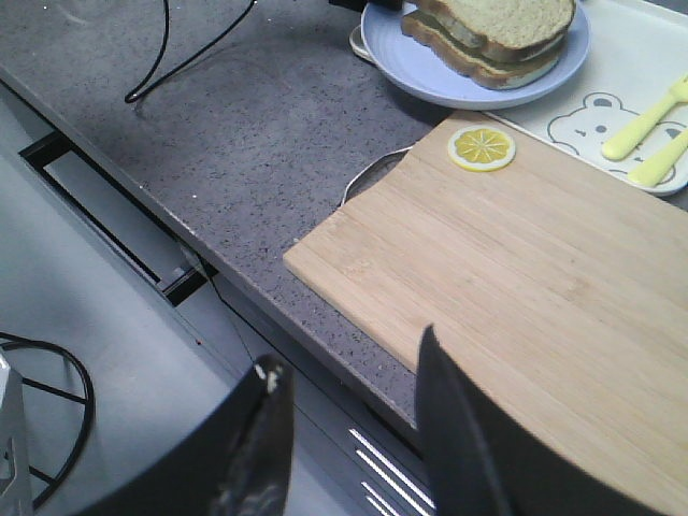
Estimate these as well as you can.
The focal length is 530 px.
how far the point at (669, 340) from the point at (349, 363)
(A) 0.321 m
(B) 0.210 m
B

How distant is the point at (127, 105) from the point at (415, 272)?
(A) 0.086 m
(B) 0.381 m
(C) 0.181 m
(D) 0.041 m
B

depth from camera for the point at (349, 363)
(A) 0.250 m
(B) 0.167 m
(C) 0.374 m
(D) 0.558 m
C

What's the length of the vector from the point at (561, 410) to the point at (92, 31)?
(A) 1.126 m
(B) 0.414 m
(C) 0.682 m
C

